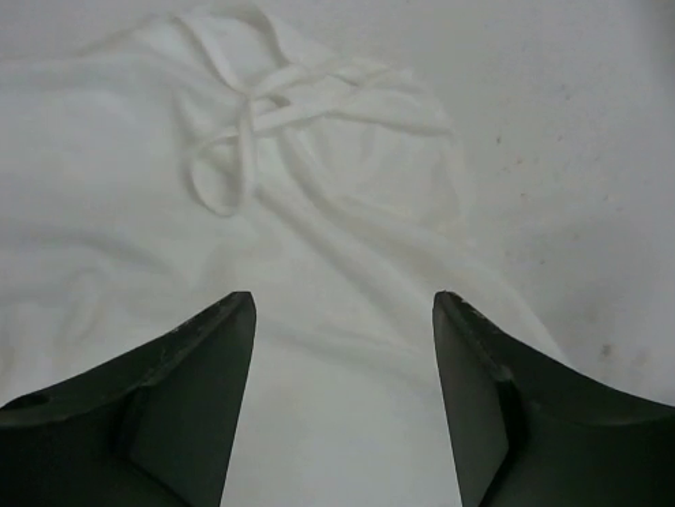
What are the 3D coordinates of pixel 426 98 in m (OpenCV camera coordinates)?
(0.060, -0.104, 0.352)

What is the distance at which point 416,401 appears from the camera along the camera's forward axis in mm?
311

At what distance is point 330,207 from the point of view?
315 mm

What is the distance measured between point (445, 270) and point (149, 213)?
0.580 feet

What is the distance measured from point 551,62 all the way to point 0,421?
0.424m

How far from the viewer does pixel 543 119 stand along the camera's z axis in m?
0.382

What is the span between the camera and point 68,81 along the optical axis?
11.08 inches

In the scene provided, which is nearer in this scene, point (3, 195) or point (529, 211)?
point (3, 195)

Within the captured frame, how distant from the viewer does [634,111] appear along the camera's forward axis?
41.6cm

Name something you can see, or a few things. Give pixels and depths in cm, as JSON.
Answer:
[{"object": "straps", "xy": [251, 116], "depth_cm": 31.0}]

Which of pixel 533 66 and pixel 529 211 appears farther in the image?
pixel 533 66

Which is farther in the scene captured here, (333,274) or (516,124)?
(516,124)

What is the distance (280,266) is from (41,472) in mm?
244

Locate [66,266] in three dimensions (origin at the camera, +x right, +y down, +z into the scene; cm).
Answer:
(-13.3, 0.6, 26.5)

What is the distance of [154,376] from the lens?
0.289 ft

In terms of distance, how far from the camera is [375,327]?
0.311 metres

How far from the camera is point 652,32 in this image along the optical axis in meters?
0.441

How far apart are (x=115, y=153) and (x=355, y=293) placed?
0.495 ft
